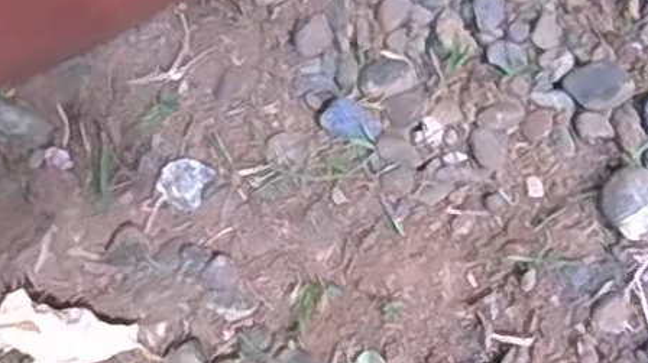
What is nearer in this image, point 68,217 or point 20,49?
point 20,49

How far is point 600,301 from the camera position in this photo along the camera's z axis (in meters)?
0.509

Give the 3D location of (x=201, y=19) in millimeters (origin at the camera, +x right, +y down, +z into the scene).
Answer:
(-79, -105, 579)

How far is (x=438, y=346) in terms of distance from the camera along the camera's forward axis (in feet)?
1.678

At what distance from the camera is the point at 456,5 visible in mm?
580

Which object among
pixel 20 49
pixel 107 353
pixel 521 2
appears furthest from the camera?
pixel 521 2

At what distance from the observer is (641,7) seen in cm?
56.9

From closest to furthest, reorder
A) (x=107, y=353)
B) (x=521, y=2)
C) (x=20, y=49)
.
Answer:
(x=20, y=49) < (x=107, y=353) < (x=521, y=2)

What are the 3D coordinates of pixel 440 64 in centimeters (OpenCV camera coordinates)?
(7.3, -7.4, 55.7)

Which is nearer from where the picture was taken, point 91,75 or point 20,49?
point 20,49

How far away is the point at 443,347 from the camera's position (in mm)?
511

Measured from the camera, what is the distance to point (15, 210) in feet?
1.779

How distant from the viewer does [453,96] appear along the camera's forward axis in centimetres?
56.0

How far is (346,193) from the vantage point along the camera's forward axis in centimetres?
54.2

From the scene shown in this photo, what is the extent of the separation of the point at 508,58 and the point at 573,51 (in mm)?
43

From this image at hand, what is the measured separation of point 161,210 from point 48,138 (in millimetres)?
86

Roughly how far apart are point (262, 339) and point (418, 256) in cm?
10.4

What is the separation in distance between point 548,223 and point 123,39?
0.298 meters

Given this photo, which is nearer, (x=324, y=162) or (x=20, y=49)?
(x=20, y=49)

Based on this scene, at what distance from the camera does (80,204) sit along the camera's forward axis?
1.782ft

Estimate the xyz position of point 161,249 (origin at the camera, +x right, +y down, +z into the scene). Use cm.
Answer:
(-9.6, 4.0, 53.6)

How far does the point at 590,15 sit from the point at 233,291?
0.289 metres

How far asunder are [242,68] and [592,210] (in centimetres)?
23.8
